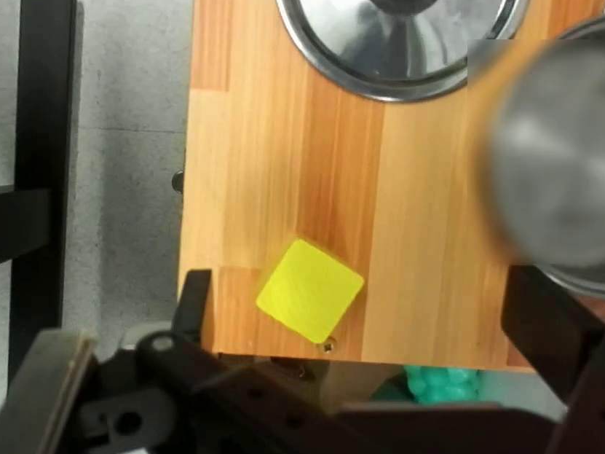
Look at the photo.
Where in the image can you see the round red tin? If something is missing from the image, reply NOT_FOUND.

NOT_FOUND

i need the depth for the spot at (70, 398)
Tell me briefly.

91 mm or so.

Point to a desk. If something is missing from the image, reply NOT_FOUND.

(414, 188)

